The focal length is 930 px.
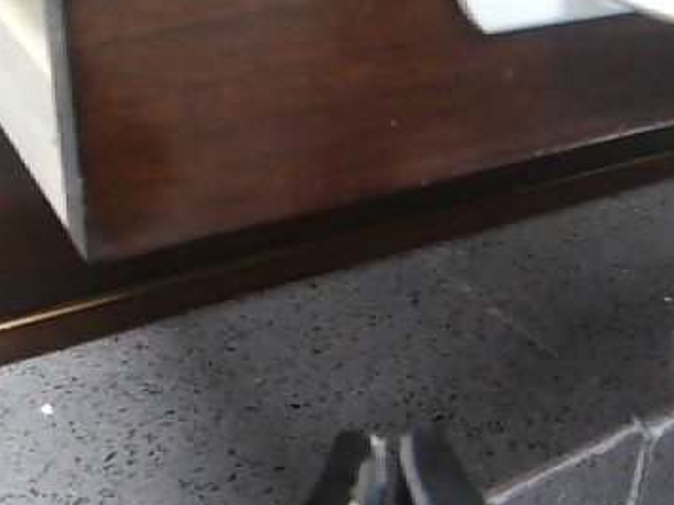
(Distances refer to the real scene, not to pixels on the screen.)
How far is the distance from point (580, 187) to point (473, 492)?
0.316 m

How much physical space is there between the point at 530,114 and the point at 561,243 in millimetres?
215

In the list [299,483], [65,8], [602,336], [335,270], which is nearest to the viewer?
[65,8]

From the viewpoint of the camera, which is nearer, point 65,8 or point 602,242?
point 65,8

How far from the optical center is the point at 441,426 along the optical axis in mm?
273

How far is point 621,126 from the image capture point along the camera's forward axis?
171 mm

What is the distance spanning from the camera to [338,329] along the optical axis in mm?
313

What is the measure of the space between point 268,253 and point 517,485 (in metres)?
0.121

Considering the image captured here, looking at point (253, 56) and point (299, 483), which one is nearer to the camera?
point (253, 56)

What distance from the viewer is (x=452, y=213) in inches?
14.25

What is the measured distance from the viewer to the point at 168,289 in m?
0.310

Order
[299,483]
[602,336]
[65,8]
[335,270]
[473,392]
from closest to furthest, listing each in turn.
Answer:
[65,8], [299,483], [473,392], [602,336], [335,270]

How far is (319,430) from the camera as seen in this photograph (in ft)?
0.884

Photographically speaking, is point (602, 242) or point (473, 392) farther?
point (602, 242)

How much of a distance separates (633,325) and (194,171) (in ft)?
0.735

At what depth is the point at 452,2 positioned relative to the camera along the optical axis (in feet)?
0.467

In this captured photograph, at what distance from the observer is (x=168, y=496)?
0.247m

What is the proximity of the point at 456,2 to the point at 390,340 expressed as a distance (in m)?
0.179

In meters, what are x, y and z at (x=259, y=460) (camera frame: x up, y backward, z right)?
(-0.057, -0.258, -0.021)

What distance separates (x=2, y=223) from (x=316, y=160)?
0.521 ft

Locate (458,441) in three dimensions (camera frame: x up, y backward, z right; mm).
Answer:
(-54, -268, 35)

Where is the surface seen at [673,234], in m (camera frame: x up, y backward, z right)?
(0.007, -0.376, 0.137)

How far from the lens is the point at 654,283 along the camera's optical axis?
343 mm
